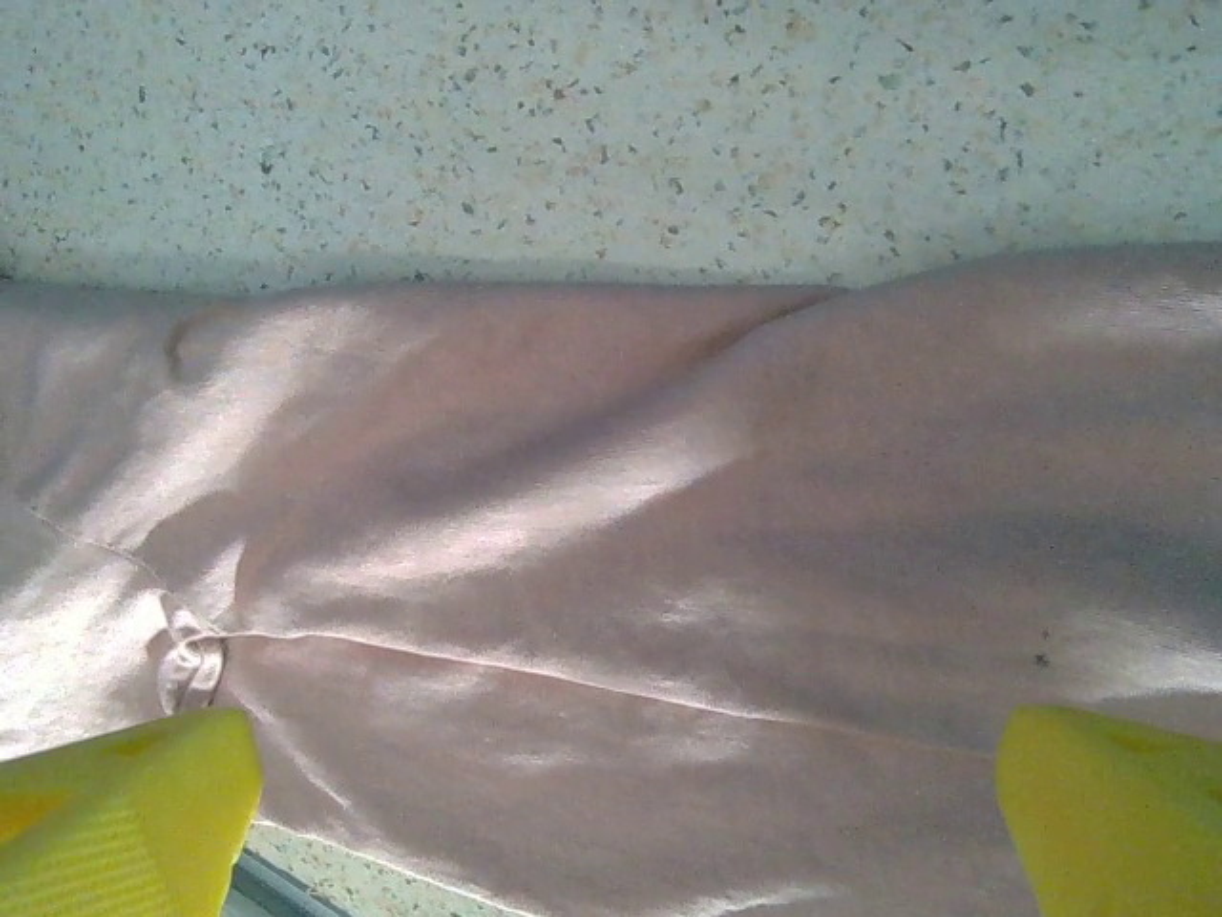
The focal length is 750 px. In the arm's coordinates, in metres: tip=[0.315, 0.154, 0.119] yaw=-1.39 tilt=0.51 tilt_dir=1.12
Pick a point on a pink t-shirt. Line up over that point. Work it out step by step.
Pink t-shirt: pixel (631, 574)
Spot straight below the gripper: (797, 535)
Offset right in the image ≈ -0.047 m
Offset up in the image ≈ -0.016 m
Image right, in the arm's axes = (cos(yaw), sin(yaw)) = (cos(-1.39), sin(-1.39)) = (0.180, -0.984)
Image up, in the arm's axes = (-sin(yaw), cos(yaw)) = (0.984, 0.180)
Move = offset right · image right + offset up · image up = -0.047 · (0.180, -0.984) + (-0.016) · (0.984, 0.180) = (-0.024, 0.043) m
Target = tip + move = (0.315, 0.154) + (-0.024, 0.043) = (0.291, 0.197) m
Length of the move = √((-0.024)² + 0.043²) = 0.049 m
Lined up already (within 0.02 m)? 0.049 ≥ 0.02, so no
